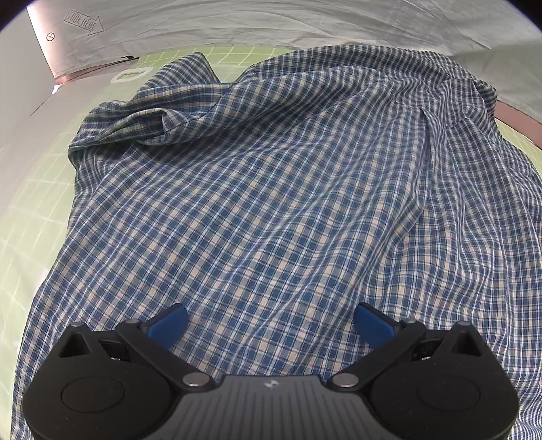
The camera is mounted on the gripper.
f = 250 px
Looking through the camera, the spot at pixel (x=289, y=218) is about 17 cm away.
The camera sees the spot at pixel (x=424, y=68) at a depth of 22 cm.
The camera sees the spot at pixel (x=61, y=197) at a depth of 20 cm.
Judging by eye, the spot at pixel (x=297, y=328) is 13 cm from the camera.
The distance from the camera to the spot at pixel (x=188, y=93) is 17 cm.
Between the spot at pixel (x=441, y=306) and the spot at pixel (x=169, y=181), the greater distance from the camera belongs to the spot at pixel (x=169, y=181).
The distance of the spot at pixel (x=61, y=197) from the spot at pixel (x=169, y=181) is about 16 cm.
